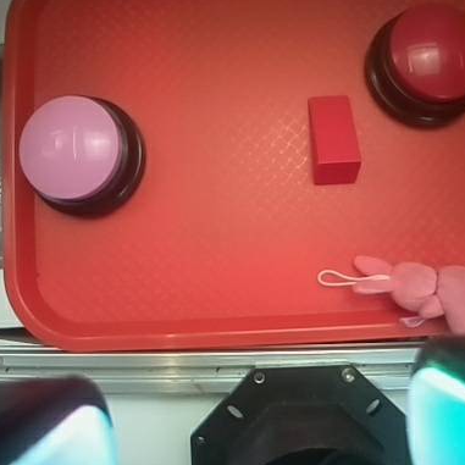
Physically, the small red wedge block is about 6.3 centimeters in length.
Between the pink button at [77, 151] and the red tray at [203, 265], the distance is 11.3 centimeters.
Measured from the camera, the red button at [430, 60] is 26.8 centimeters away.
Taking depth into account, the pink plush toy at [422, 289] and the red button at [430, 60] are 15.6 centimeters apart.
Relative to the camera, the red tray sits at a depth of 29.1 centimeters.
